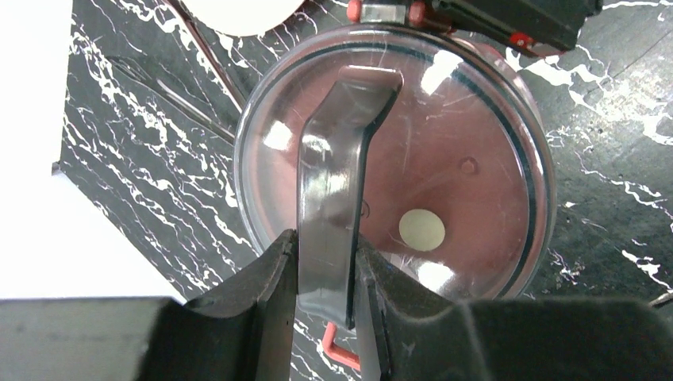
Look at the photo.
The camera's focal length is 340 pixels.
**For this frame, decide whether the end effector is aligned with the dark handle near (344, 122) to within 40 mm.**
No.

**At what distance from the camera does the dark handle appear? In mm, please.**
108 mm.

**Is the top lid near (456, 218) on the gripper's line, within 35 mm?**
No.

